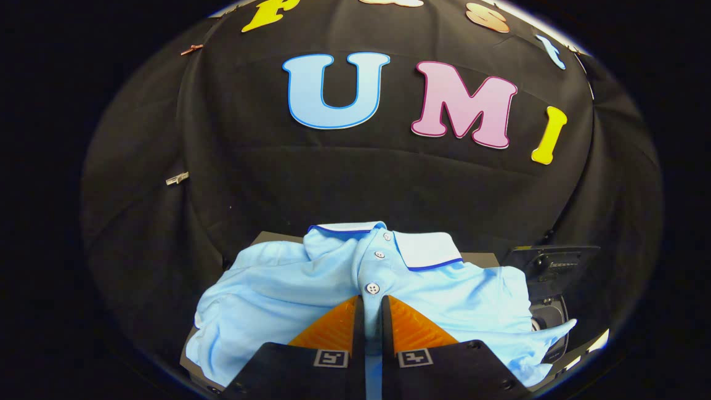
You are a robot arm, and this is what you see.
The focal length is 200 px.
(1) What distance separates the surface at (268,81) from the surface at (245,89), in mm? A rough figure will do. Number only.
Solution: 99
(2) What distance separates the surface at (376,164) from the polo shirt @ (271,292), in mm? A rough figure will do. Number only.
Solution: 576
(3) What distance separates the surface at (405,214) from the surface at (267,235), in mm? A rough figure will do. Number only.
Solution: 563
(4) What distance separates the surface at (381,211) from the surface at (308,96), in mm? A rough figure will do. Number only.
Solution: 546
